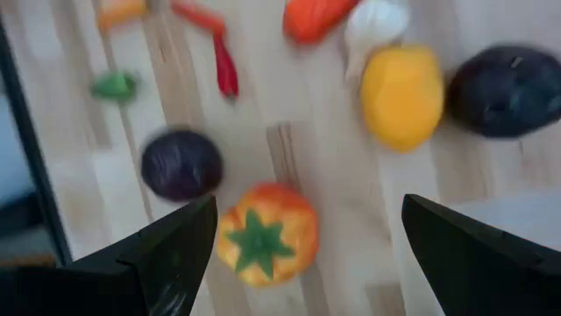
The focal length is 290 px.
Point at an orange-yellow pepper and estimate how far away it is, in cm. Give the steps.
Position in the image: (267, 237)
Opposite edges: (233, 268), (307, 202)
Size in the image = sqrt((307 - 233)**2 + (268 - 202)**2) = 99 px
Physical size ~ 7.0 cm
Depth = focal length * physical size / size in the image = 290 * 7.0 / 99 = 20.5 cm
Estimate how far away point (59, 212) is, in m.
0.29
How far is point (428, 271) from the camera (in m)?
0.09
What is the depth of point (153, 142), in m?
0.21
